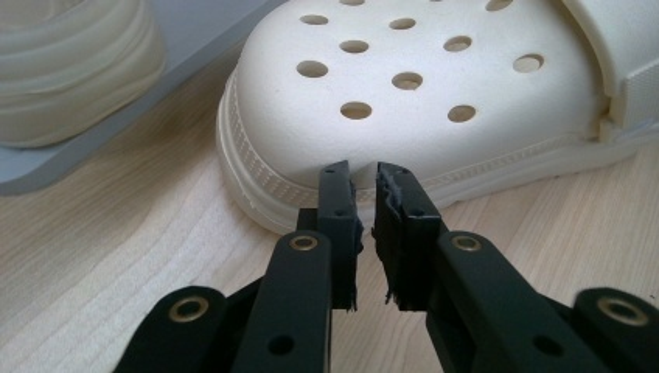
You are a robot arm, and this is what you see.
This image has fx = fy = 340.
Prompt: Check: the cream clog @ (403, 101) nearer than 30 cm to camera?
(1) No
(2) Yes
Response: (2)

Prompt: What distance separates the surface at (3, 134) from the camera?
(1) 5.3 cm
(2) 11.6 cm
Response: (2)

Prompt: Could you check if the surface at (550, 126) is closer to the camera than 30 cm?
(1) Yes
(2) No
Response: (1)

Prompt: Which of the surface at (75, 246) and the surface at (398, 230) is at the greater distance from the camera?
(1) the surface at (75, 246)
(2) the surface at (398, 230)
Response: (1)

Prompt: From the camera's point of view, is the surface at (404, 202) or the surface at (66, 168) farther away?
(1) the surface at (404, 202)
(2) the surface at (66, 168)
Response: (2)

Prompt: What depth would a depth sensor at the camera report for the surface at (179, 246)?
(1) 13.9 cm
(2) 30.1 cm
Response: (1)

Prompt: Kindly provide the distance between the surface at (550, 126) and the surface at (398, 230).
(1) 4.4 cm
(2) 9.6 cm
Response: (2)

